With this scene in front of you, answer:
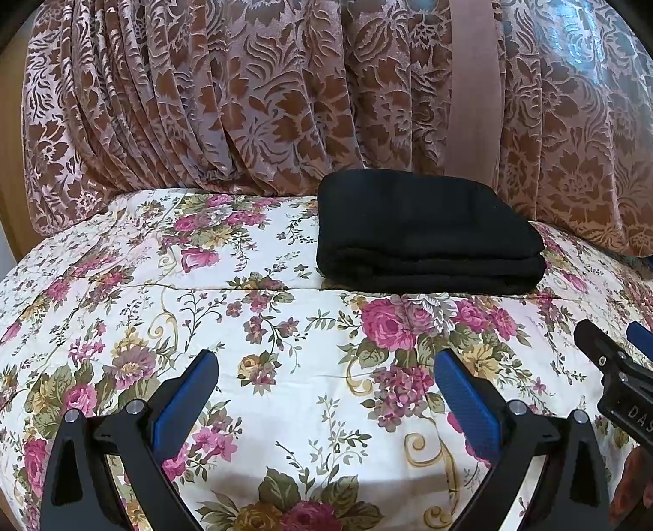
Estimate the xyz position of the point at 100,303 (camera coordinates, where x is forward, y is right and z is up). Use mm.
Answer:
(246, -295, -45)

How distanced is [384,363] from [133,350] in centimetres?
23.4

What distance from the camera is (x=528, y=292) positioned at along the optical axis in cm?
26.8

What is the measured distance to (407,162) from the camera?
0.433 meters

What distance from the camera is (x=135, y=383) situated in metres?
0.164

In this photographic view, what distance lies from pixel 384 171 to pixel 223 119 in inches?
11.83

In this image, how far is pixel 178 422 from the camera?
2.58 inches

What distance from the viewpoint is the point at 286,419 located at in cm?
15.3

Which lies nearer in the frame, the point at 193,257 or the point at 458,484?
the point at 458,484

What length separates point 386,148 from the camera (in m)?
0.444

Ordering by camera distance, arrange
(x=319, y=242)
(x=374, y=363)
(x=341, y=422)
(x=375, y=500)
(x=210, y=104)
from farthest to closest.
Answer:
(x=210, y=104) → (x=319, y=242) → (x=374, y=363) → (x=341, y=422) → (x=375, y=500)

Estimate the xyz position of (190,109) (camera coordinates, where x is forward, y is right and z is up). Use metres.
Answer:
(0.374, -0.248, 0.291)

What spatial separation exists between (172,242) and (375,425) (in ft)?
1.206

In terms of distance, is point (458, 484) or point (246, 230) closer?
point (458, 484)

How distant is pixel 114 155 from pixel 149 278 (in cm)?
38.2

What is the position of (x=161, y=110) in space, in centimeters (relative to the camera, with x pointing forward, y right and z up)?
(35.8, -30.7, 29.7)

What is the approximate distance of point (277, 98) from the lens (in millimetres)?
380

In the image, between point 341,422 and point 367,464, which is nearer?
point 367,464

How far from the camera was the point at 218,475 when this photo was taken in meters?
0.113

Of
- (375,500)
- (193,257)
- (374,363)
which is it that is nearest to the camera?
(375,500)

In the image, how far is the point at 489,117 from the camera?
33.9 cm

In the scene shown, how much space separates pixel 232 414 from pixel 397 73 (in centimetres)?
48.6

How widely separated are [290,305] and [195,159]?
400mm
